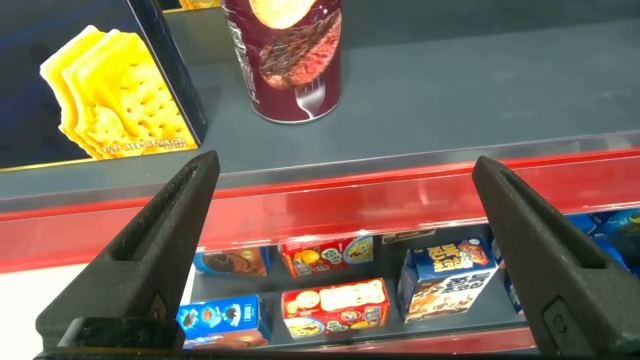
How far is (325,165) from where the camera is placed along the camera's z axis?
192 mm

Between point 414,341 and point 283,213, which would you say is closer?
point 283,213

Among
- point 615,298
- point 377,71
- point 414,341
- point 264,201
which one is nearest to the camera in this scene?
point 615,298

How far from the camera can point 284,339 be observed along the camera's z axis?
1.555 feet

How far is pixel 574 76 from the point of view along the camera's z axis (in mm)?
233

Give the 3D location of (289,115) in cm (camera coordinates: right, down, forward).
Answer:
(-1.9, -4.4, 21.0)

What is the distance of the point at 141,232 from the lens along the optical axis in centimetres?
8.6

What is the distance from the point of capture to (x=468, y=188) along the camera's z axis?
0.192 metres

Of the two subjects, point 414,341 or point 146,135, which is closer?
point 146,135

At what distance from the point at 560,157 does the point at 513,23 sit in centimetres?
15.6

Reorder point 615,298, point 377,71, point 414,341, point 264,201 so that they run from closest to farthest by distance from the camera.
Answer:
point 615,298
point 264,201
point 377,71
point 414,341

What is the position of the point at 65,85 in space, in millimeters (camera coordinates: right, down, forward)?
(-129, -50, 164)

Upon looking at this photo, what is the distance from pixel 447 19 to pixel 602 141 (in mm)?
165

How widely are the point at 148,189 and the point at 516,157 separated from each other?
0.720 ft

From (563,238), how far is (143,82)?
0.626 ft

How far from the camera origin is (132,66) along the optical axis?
164 millimetres

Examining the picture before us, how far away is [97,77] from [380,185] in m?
0.160

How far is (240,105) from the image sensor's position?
0.754ft

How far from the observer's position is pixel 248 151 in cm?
20.2

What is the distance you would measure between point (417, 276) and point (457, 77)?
9.75 inches

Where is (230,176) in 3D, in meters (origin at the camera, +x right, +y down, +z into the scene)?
(-0.051, -0.005, 0.190)

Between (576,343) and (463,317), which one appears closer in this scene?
(576,343)

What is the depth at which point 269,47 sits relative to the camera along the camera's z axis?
17.7 centimetres
